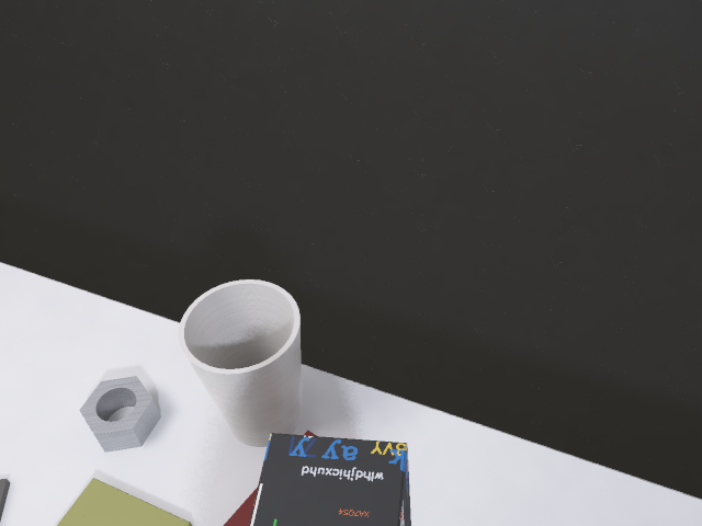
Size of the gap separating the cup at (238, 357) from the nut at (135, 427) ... 40 millimeters
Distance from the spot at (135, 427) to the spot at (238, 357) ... 72 millimeters
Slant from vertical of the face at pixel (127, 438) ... 0°
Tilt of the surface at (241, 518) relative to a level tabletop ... 0°
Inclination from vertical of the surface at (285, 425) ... 7°
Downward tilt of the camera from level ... 45°
